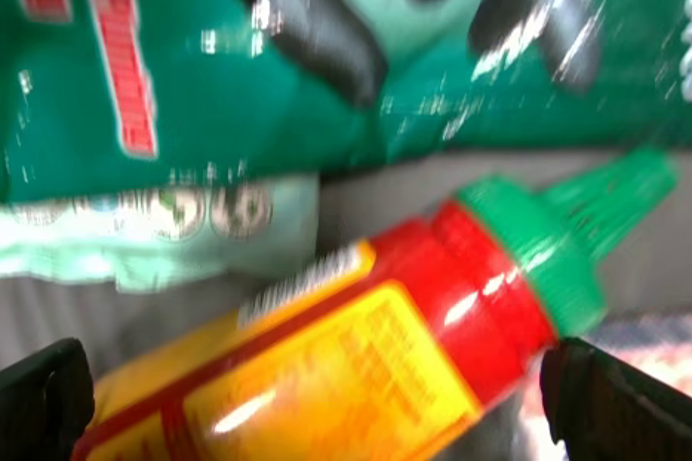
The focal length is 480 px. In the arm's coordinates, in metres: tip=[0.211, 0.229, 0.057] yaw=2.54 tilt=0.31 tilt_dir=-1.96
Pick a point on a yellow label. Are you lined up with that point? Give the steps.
Yellow label: at (354, 393)
Going straight down, the gripper lands at: (319, 365)
Error right in the image ~ 0.007 m
Error up in the image ~ -0.004 m
Image right, in the arm's axes = (cos(yaw), sin(yaw)) = (cos(2.54), sin(2.54)) = (-0.824, 0.566)
Image up, in the arm's axes = (-sin(yaw), cos(yaw)) = (-0.566, -0.824)
Move = error right * image right + error up * image up = 0.007 * (-0.824, 0.566) + (-0.004) * (-0.566, -0.824) = (-0.004, 0.007) m
Target = tip + move = (0.211, 0.229) + (-0.004, 0.007) = (0.207, 0.236) m
Length of the move = sqrt((-0.004)**2 + 0.007**2) = 0.008 m
Lined up (within 0.02 m)? 0.008 < 0.02, so yes
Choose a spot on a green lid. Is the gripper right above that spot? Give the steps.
Green lid: at (562, 226)
Going straight down, the gripper lands at: (319, 365)
Error right in the image ~ 0.051 m
Error up in the image ~ 0.026 m
Image right, in the arm's axes = (cos(yaw), sin(yaw)) = (cos(2.54), sin(2.54)) = (-0.824, 0.566)
Image up, in the arm's axes = (-sin(yaw), cos(yaw)) = (-0.566, -0.824)
Move = error right * image right + error up * image up = 0.051 * (-0.824, 0.566) + 0.026 * (-0.566, -0.824) = (-0.057, 0.007) m
Target = tip + move = (0.211, 0.229) + (-0.057, 0.007) = (0.154, 0.236) m
Length of the move = sqrt((-0.057)**2 + 0.007**2) = 0.057 m
Lined up (within 0.02 m)? 0.057 >= 0.02, so no
